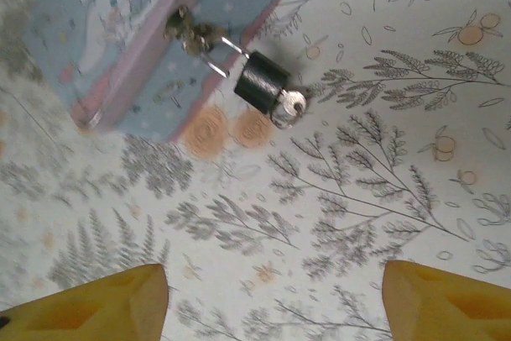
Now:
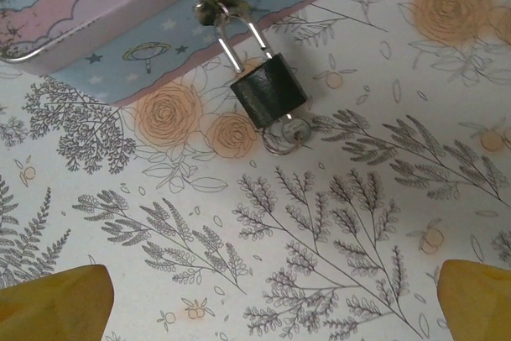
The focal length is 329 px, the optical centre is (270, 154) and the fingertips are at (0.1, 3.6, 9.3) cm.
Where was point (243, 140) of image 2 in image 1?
[261, 128]
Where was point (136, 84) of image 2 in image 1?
[175, 119]
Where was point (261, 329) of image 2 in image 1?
[319, 274]
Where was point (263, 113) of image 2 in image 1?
[262, 101]
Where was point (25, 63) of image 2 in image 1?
[98, 126]
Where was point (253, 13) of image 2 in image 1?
[232, 33]
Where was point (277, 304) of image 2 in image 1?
[325, 249]
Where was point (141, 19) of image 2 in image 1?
[149, 70]
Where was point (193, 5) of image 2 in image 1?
[181, 46]
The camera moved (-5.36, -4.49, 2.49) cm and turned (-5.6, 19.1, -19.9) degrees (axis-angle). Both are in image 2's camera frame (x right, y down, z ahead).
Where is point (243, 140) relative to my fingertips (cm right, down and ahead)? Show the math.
Same point in image 1: (261, 128)
Lens distortion: small
Corrected for the turn = (261, 128) rotated by (5.6, -19.1, 19.9) degrees = (164, 71)
Shift in x = 164 - 243 = -79 px
Pixels from centre = 164 - 270 = -106 px
Depth = (focal length × move right - pixels from centre × move ahead) / shift = (329 × (-5.36) - (-106) × 2.49) / (-79) = (-1763.44 - (-263.94)) / (-79) = -1499.5 / (-79) = 19.0 cm
Right of the camera = (x - centre x) × depth / focal length = (243 - 270) × 19.0 / 329 = -1.6 cm
Down from the camera = (y - centre y) × depth / focal length = (140 - 154) × 19.0 / 329 = -0.8 cm
Offset = (right, down, depth) - fingertips = (-1.6, -0.8, 19.0) - (0.1, 3.6, 9.3) = (-1.7, -4.4, 9.7) cm
If I closed now, would that point be between the fingertips? no
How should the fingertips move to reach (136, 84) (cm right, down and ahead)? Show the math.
Same point in image 1: (175, 119)
Lens distortion: small
Corrected for the turn = (175, 119) rotated by (5.6, -19.1, 19.9) degrees = (65, 20)
Shift in x = 65 - 136 = -71 px
Pixels from centre = 65 - 270 = -205 px
Depth = (focal length × move right - pixels from centre × move ahead) / shift = (329 × (-5.36) - (-205) × 2.49) / (-71) = (-1763.44 - (-510.45)) / (-71) = -1252.99 / (-71) = 17.6 cm
Right of the camera = (x - centre x) × depth / focal length = (136 - 270) × 17.6 / 329 = -7.2 cm
Down from the camera = (y - centre y) × depth / focal length = (84 - 154) × 17.6 / 329 = -3.7 cm
Offset = (right, down, depth) - fingertips = (-7.2, -3.7, 17.6) - (0.1, 3.6, 9.3) = (-7.3, -7.3, 8.3) cm
If I closed now, would that point be between the fingertips? no
